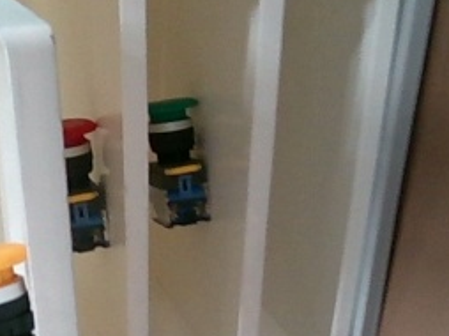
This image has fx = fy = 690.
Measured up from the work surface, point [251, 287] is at eighty-eight millimetres.
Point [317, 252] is twenty-seven millimetres above the work surface.
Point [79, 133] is one hundred sixty-six millimetres above the work surface.
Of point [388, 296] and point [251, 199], point [388, 296] is lower.
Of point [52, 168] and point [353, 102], point [353, 102] is lower.
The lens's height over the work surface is two hundred forty-seven millimetres.
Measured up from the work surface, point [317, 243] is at twenty-seven millimetres.
